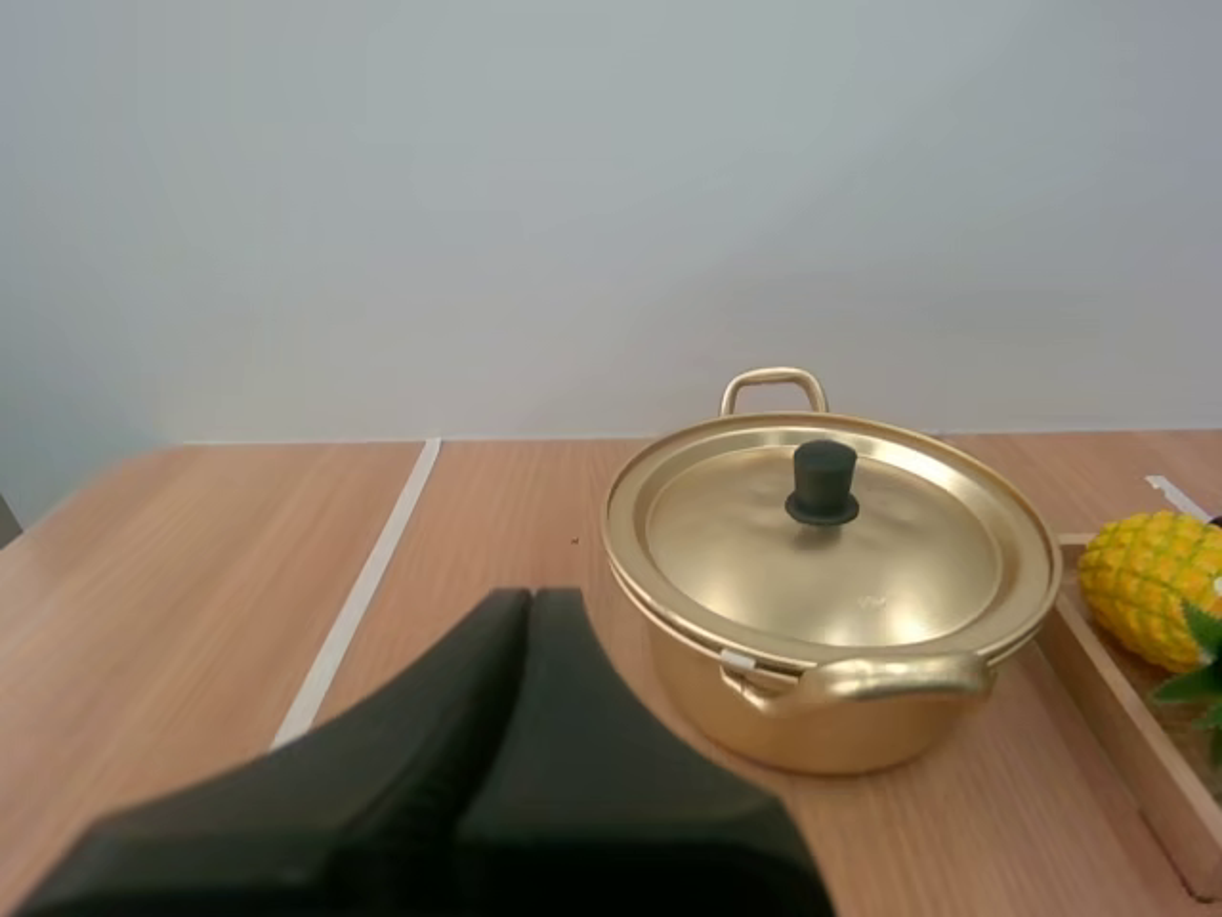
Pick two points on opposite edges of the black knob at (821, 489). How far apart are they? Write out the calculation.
Physical size ~ 3.2 cm
Opposite edges: (821, 440), (821, 524)
Apparent size = 524 - 440 = 84 px
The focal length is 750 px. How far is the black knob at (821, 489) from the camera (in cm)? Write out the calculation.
Distance from the camera = focal length * physical size / apparent size = 750 * 3.2 / 84 = 28.6 cm
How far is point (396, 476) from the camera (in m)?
0.469
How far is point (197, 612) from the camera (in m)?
0.360
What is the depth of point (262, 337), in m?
0.477
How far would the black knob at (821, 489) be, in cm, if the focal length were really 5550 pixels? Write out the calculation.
Distance from the camera = focal length * physical size / apparent size = 5550 * 3.2 / 84 = 211.4 cm
